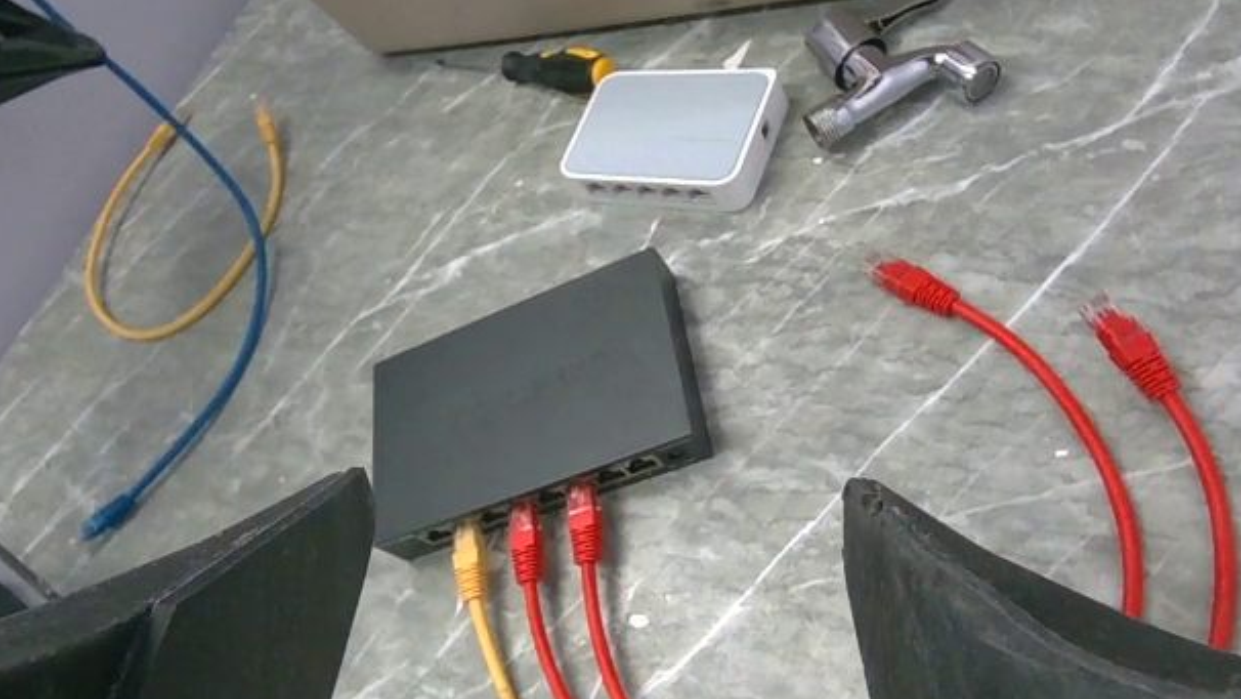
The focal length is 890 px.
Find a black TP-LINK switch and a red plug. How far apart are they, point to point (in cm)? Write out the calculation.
Black TP-LINK switch: pixel (543, 398), depth ≈ 39.5 cm
Red plug: pixel (584, 505), depth ≈ 37.1 cm
Difference in the image plane ≈ 4.8 cm
Depth difference = 39.5 − 37.1 = 2.4 cm
Total distance = √(difference in the image plane² + depth difference²) = √(4.8² + 2.4²) = 5.4 cm
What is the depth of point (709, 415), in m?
0.386
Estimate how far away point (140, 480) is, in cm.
53.3
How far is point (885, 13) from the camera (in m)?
0.427
